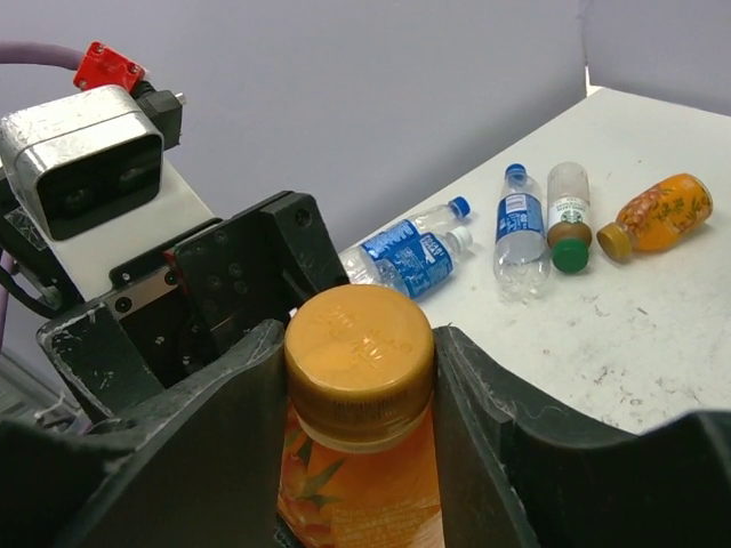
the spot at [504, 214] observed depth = 63.4 cm.
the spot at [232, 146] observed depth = 69.0 cm.
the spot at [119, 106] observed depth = 16.1 cm.
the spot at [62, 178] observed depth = 15.1 cm.
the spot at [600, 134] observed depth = 77.3 cm.
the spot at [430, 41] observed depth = 74.3 cm.
